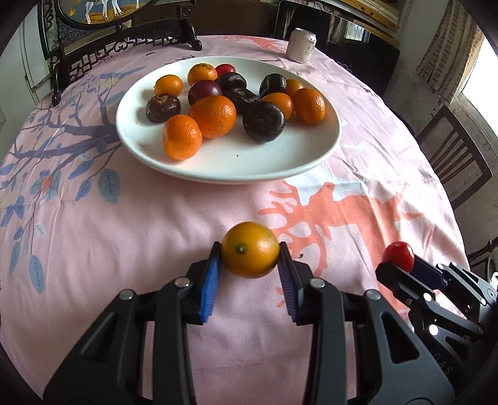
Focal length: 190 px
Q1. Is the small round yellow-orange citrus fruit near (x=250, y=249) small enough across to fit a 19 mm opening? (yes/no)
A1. No.

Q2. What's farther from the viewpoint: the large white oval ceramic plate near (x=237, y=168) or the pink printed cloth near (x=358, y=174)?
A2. Comparing the large white oval ceramic plate near (x=237, y=168) with the pink printed cloth near (x=358, y=174), the object at greater depth is the pink printed cloth.

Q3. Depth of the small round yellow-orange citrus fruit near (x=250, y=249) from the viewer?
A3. The distance from the camera to the small round yellow-orange citrus fruit near (x=250, y=249) is 10.0 cm.

